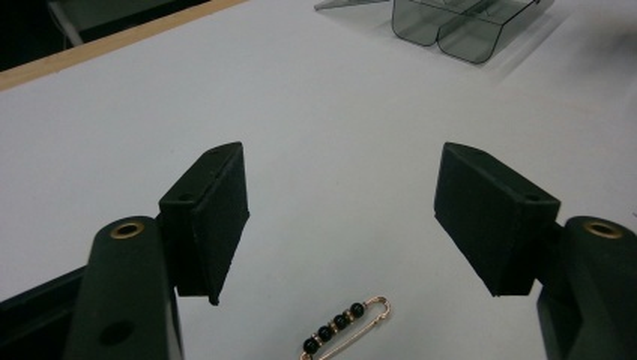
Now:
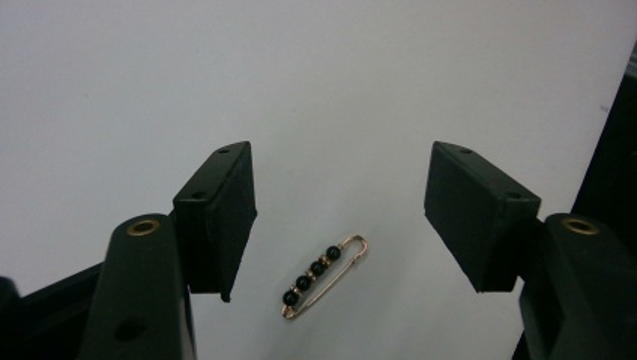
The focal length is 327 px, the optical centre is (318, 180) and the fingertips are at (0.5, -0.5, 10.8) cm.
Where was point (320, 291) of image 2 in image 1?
[341, 344]
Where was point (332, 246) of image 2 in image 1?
[356, 303]
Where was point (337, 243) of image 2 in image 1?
[361, 301]
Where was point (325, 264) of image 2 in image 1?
[348, 319]
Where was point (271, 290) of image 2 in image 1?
[292, 337]
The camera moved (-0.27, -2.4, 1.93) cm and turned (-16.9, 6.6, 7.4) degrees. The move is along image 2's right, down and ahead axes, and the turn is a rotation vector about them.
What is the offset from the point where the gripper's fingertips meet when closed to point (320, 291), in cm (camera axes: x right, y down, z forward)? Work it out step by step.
Same point in image 1: (341, 344)
Lens distortion: small
Corrected for the turn = (341, 344) rotated by (16.9, -6.6, -7.4) degrees = (316, 234)
Parallax in y = 234 - 291 = -57 px
Pixels from centre = 234 - 180 = 54 px
Depth = (focal length × move down - pixels from centre × move ahead) / parallax = (327 × (-2.4) - 54 × 1.93) / (-57) = (-784.8 - 104.22) / (-57) = -889.02 / (-57) = 15.6 cm
Right of the camera = (x - centre x) × depth / focal length = (320 - 318) × 15.6 / 327 = 0.1 cm
Down from the camera = (y - centre y) × depth / focal length = (291 - 180) × 15.6 / 327 = 5.3 cm
From the fingertips = (right, down, depth) - fingertips = (0.1, 5.3, 15.6) - (0.5, -0.5, 10.8) = (-0.4, 5.8, 4.8) cm
Is that point where the fingertips would close? no
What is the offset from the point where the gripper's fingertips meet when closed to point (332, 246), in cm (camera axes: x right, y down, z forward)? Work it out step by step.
Same point in image 1: (356, 303)
Lens distortion: small
Corrected for the turn = (356, 303) rotated by (16.9, -6.6, -7.4) degrees = (325, 198)
Parallax in y = 198 - 246 = -48 px
Pixels from centre = 198 - 180 = 18 px
Depth = (focal length × move down - pixels from centre × move ahead) / parallax = (327 × (-2.4) - 18 × 1.93) / (-48) = (-784.8 - 34.74) / (-48) = -819.54 / (-48) = 17.1 cm
Right of the camera = (x - centre x) × depth / focal length = (332 - 318) × 17.1 / 327 = 0.7 cm
Down from the camera = (y - centre y) × depth / focal length = (246 - 180) × 17.1 / 327 = 3.5 cm
From the fingertips = (right, down, depth) - fingertips = (0.7, 3.5, 17.1) - (0.5, -0.5, 10.8) = (0.2, 4.0, 6.3) cm
Is that point where the fingertips would close? no
